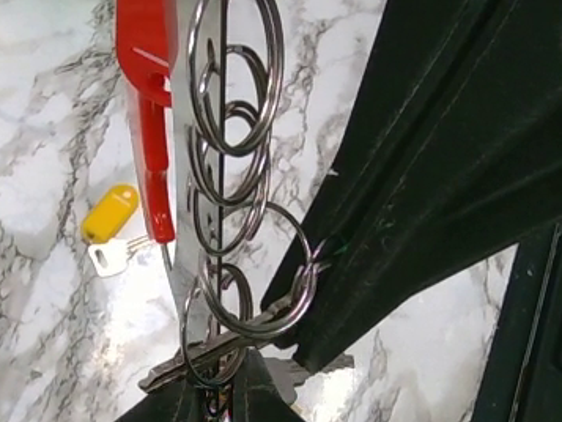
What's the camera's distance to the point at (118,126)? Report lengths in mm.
~437 mm.
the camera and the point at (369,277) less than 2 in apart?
No.
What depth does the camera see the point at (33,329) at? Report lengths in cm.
~36.9 cm.
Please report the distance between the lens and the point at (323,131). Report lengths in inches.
~18.7 in.
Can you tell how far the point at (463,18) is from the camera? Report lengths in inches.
~4.1 in.
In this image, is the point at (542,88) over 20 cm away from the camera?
No.
